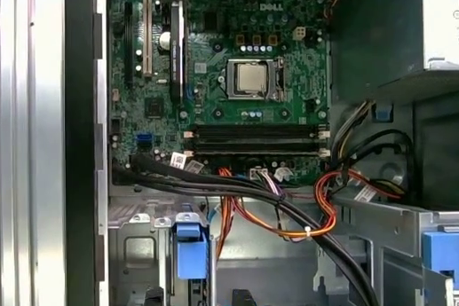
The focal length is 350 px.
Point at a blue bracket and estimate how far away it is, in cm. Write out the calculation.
Location: (191, 235)
Opposite edges: (191, 222), (193, 278)
Span in the image = sqrt((193 - 191)^2 + (278 - 222)^2) = 56 px
Physical span ≈ 4.0 cm
Distance = focal length * physical span / span in the image = 350 * 4.0 / 56 = 25.0 cm
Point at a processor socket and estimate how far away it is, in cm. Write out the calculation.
Location: (250, 77)
Opposite edges: (226, 79), (275, 79)
Span in the image = 275 - 226 = 49 px
Physical span ≈ 5.4 cm
Distance = focal length * physical span / span in the image = 350 * 5.4 / 49 = 38.6 cm
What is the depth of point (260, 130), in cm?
38.7
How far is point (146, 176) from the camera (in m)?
0.33
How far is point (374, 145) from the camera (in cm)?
40.6
